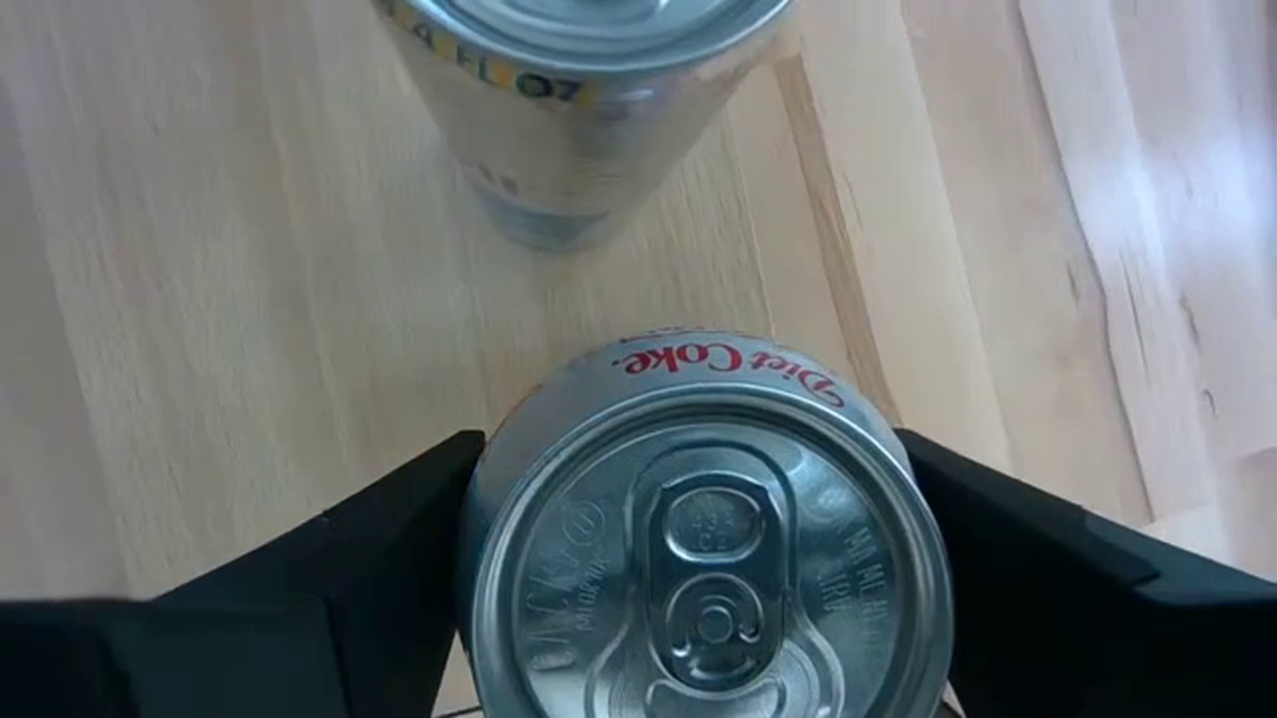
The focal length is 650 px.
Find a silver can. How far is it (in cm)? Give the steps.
Location: (707, 569)
Endpoints: (463, 524), (934, 524)
Apparent span = 934 − 463 = 471 px
Actual span ≈ 5.7 cm
Depth = focal length × actual span / apparent span = 650 × 5.7 / 471 = 7.9 cm
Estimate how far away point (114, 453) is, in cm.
18.0
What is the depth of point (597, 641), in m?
0.076
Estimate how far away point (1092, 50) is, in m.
0.260
